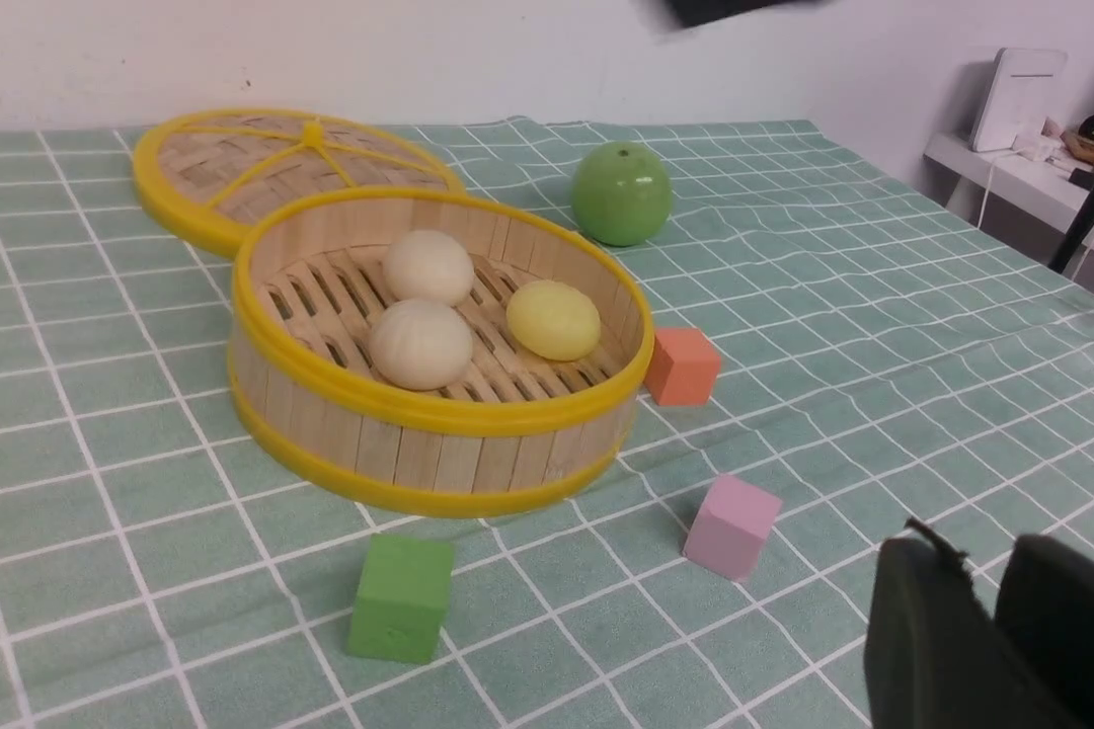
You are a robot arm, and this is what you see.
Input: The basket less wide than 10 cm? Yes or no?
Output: no
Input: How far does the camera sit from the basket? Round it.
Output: 40 cm.
